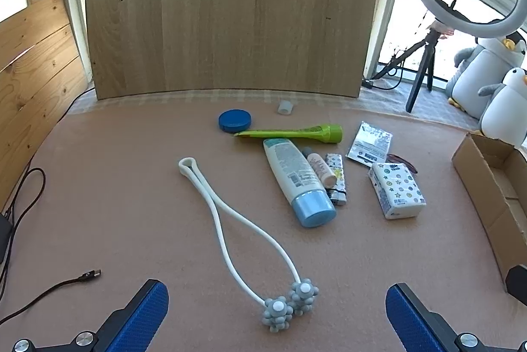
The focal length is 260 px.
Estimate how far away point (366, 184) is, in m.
0.34
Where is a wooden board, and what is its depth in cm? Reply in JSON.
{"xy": [201, 0], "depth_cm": 34.1}
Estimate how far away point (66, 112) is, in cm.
41.5
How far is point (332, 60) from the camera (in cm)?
43.2
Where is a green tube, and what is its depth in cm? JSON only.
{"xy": [327, 133], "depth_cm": 36.3}
